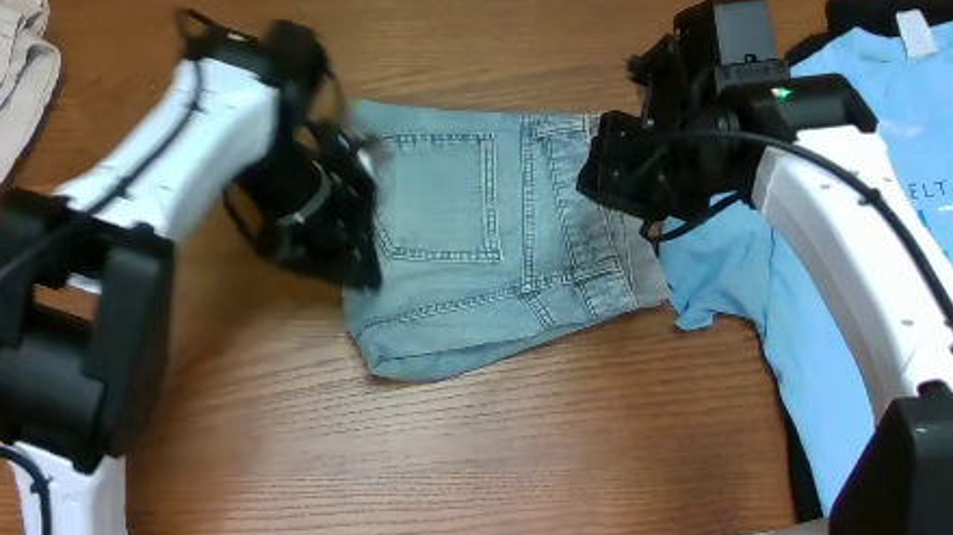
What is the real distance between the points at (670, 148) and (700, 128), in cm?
8.4
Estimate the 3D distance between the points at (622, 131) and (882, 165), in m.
0.225
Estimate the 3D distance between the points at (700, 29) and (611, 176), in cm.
12.6
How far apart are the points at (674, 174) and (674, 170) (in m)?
0.004
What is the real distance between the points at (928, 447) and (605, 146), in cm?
35.6
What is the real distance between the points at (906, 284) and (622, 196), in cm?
27.1
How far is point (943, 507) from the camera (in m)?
0.425
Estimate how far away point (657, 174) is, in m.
0.714
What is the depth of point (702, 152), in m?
0.616
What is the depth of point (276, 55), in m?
0.654
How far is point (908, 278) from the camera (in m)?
0.481
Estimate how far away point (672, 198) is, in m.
0.722
